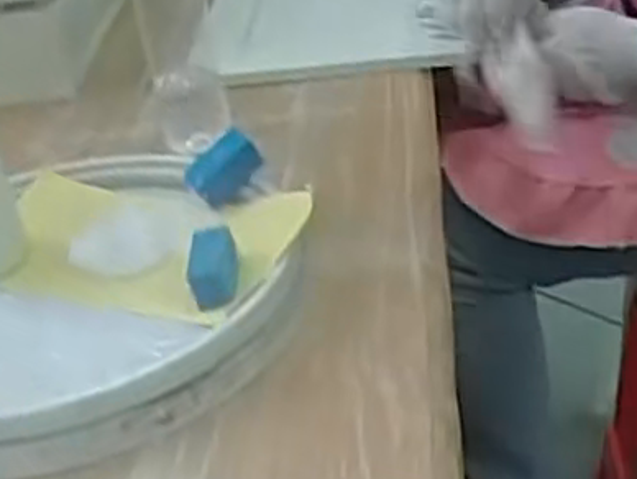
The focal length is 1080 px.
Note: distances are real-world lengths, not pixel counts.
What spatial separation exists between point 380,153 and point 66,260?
25.5 centimetres

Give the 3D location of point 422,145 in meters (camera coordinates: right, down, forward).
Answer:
(0.084, -0.076, 0.862)

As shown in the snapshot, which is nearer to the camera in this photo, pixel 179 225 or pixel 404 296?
pixel 404 296

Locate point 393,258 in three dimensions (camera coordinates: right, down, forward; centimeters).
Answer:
(4.7, 1.2, 68.1)

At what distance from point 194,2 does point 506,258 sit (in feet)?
1.175

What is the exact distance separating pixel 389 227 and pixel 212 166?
125 millimetres

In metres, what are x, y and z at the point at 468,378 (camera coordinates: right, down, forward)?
(0.142, 0.131, 1.016)

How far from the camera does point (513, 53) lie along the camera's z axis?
91.0 cm

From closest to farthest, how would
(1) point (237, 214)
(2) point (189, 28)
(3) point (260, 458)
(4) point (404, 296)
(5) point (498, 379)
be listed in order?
(3) point (260, 458) < (4) point (404, 296) < (1) point (237, 214) < (2) point (189, 28) < (5) point (498, 379)

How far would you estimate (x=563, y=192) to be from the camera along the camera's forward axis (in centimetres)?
93.1

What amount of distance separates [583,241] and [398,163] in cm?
21.8

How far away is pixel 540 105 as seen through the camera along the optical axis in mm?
891

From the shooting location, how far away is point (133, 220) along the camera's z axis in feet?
2.463

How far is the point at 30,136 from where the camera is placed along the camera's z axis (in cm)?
94.2

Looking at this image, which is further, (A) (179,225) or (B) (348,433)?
(A) (179,225)

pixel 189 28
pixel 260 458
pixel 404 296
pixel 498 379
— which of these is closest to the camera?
pixel 260 458

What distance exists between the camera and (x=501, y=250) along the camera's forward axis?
96.2 centimetres

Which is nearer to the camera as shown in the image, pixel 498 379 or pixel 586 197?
pixel 586 197

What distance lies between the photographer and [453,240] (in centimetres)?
96.8

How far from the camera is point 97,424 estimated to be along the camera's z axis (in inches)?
21.89

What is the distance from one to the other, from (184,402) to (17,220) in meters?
0.196

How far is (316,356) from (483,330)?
429 millimetres

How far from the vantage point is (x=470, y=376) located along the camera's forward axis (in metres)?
1.015
